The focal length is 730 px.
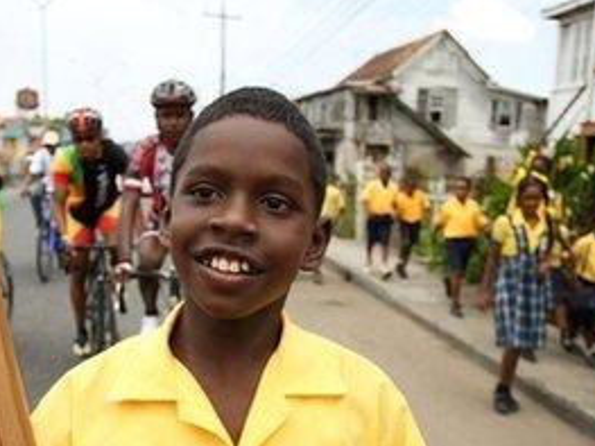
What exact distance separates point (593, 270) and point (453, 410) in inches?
99.8

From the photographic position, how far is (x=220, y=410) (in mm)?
1319

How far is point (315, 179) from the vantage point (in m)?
1.41

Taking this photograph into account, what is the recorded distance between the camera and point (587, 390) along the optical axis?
6397mm

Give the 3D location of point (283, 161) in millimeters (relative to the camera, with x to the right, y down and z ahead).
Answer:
(-26, -107, 1302)

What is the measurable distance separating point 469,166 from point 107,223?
33573mm

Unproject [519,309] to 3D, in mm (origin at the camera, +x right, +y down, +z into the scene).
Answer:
(1737, 683, 5898)

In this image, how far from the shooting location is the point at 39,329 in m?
7.07

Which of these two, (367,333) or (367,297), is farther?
(367,297)

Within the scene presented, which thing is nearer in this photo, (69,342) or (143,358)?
(143,358)

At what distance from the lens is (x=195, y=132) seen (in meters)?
1.41

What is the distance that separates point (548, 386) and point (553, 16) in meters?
18.5

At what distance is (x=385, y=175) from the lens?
12668 millimetres

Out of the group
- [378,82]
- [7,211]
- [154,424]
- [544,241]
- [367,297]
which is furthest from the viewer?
[378,82]

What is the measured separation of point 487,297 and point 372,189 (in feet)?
16.6

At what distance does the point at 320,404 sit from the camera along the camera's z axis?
4.25 feet

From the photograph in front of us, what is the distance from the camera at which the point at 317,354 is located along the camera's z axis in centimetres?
138

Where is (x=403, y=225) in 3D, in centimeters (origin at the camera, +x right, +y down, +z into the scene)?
(180, 5, 1273)

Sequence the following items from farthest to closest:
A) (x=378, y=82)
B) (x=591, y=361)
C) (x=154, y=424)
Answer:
(x=378, y=82)
(x=591, y=361)
(x=154, y=424)

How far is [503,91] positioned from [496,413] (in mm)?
35240

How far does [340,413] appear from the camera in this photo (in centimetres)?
130

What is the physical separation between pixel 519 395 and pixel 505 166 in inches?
1262

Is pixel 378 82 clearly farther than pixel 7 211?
Yes
